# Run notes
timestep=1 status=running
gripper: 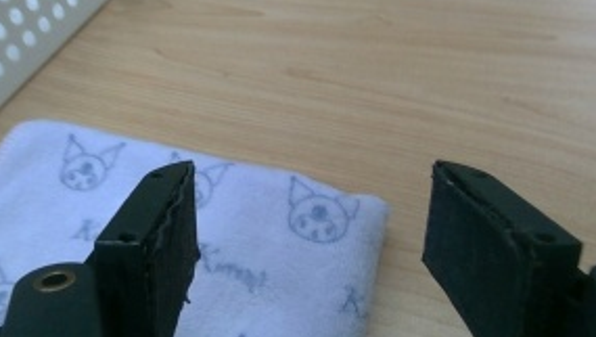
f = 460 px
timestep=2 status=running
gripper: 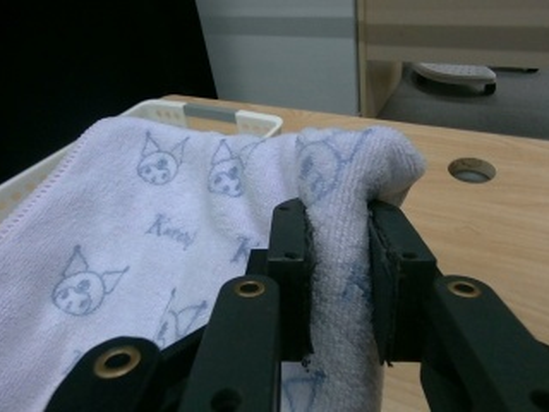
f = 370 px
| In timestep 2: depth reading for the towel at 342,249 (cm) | 8.5 |
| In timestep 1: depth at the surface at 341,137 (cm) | 22.7 |
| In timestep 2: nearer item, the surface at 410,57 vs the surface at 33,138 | surface at 33,138 |
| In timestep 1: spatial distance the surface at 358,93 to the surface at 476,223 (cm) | 16.9 |
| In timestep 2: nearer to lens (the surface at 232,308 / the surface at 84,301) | surface at 232,308 |
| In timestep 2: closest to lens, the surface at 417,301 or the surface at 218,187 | surface at 417,301 |
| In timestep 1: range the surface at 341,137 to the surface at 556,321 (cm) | 16.0 |
